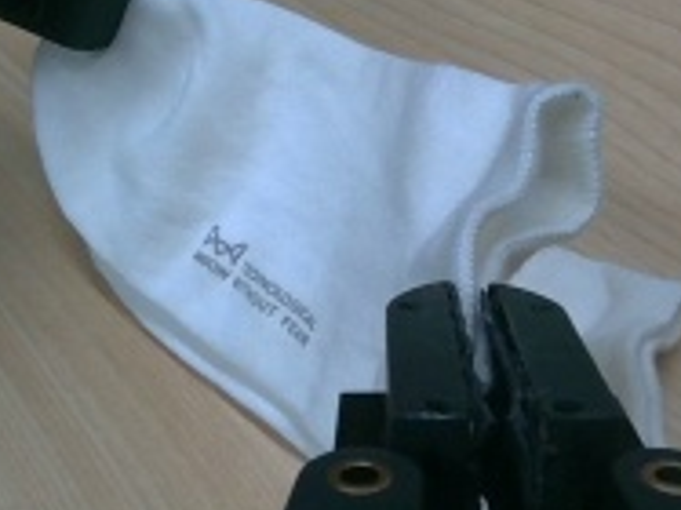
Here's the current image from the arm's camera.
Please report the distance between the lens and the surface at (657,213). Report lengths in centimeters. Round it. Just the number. 20
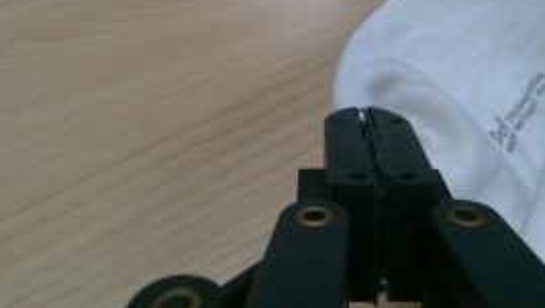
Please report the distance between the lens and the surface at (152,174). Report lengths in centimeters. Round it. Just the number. 20
